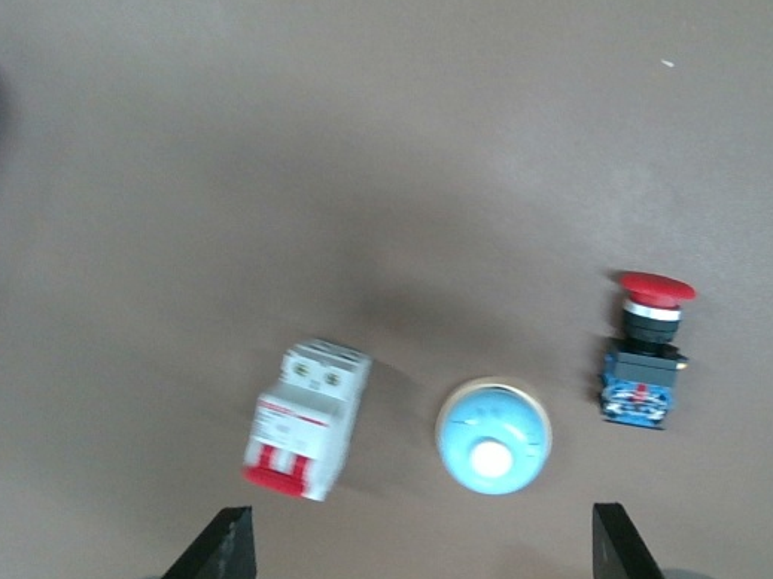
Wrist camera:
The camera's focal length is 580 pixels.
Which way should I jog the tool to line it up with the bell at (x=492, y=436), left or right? Right, I think.
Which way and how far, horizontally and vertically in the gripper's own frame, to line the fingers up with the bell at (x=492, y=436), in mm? Move 28 millimeters right and 24 millimeters down.
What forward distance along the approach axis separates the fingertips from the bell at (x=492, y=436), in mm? Estimated 133 millimeters.
